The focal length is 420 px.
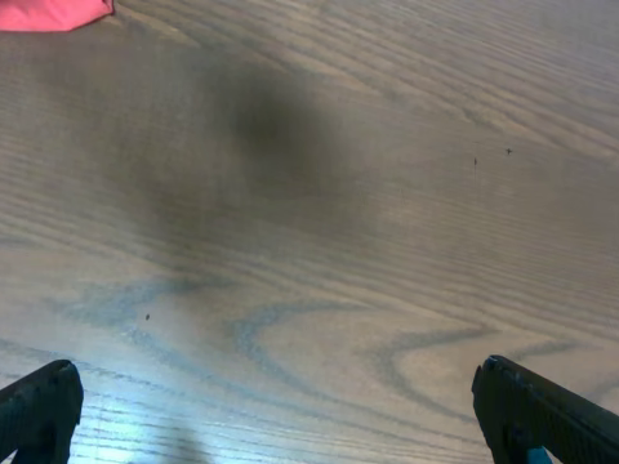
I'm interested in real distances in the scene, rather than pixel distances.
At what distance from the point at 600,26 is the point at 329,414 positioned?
47.8 centimetres

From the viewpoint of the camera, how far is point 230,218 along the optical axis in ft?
1.035

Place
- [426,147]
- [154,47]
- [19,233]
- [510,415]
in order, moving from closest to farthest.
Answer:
[510,415]
[19,233]
[154,47]
[426,147]

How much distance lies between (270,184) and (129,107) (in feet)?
0.401

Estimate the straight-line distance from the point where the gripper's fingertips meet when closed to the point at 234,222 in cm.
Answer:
23.0

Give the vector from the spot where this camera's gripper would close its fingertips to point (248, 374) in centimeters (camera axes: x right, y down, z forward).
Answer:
(-3.6, 6.9, 20.4)

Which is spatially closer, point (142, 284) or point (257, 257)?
point (142, 284)

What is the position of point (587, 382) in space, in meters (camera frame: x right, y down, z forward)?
(0.238, 0.129, 0.375)

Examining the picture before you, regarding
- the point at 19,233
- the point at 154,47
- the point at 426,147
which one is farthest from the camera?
the point at 426,147

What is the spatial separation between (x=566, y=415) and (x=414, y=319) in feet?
0.914

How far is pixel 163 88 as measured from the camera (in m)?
0.319

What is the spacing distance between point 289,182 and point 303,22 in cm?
14.7

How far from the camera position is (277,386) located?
0.303 meters

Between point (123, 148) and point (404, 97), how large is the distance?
24.2 cm

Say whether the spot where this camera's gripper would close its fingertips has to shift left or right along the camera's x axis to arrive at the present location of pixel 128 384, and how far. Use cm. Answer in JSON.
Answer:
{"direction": "left", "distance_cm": 11.5}

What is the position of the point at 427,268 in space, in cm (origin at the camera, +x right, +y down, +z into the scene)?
(9.6, 3.0, 35.3)

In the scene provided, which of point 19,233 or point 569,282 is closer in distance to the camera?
point 19,233

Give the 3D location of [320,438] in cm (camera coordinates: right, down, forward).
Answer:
(0.7, 15.0, 30.4)

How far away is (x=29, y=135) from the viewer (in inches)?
11.22

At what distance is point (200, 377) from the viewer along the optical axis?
28.9 centimetres

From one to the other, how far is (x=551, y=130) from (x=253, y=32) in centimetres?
29.4

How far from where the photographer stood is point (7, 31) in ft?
0.962

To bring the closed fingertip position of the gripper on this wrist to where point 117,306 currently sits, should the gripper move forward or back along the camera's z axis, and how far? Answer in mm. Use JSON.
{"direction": "forward", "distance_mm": 187}

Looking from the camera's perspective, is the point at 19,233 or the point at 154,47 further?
the point at 154,47

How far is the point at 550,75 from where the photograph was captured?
16.87 inches

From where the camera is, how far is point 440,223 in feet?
1.196

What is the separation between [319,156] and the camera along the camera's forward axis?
0.345 meters
